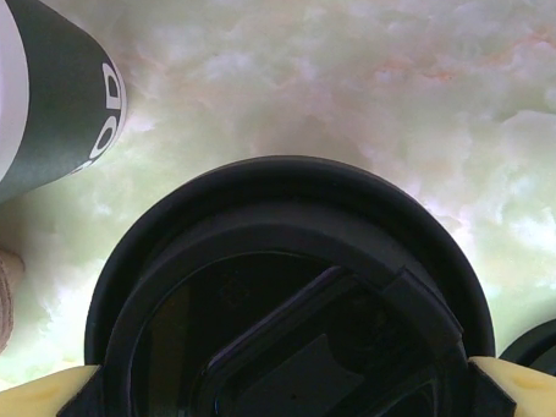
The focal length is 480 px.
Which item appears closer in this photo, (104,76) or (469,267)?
(469,267)

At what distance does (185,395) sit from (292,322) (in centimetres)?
2.7

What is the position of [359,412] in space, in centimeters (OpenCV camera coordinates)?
(1.6, 4.0, 9.3)

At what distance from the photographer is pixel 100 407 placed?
89 mm

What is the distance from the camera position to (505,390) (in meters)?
0.076

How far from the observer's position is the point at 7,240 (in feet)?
0.749

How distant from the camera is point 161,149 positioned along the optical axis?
216 millimetres

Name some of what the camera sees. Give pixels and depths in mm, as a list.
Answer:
- takeout coffee (285,334): 92 mm

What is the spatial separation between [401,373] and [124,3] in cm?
19.1

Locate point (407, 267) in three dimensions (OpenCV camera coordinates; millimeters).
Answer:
(24, 11, 89)

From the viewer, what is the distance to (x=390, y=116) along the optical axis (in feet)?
0.675

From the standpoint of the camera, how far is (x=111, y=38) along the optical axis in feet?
0.686

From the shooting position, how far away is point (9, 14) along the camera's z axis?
0.116 metres

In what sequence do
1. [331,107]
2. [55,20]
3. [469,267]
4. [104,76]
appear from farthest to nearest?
[331,107], [104,76], [55,20], [469,267]

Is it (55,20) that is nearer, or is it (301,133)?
(55,20)

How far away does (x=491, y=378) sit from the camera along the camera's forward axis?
80 millimetres

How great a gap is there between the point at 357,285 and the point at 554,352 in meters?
0.155

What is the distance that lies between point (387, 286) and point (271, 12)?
153 millimetres
